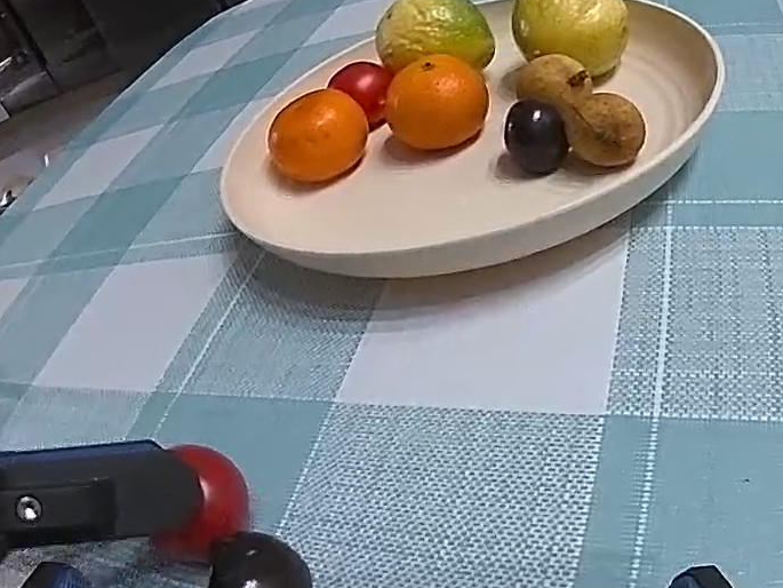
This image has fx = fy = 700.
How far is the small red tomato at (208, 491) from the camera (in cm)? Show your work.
Real size ~ 2.9 cm
Edge pixels: (197, 561), (215, 451)
Size in pixels = sqrt((215 - 197)**2 + (561 - 451)**2) = 111 px
Depth = focal length * real size / size in pixels = 700 * 2.9 / 111 = 18.3 cm
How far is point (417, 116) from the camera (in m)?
0.27
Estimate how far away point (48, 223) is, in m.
0.42
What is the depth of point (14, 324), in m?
0.34
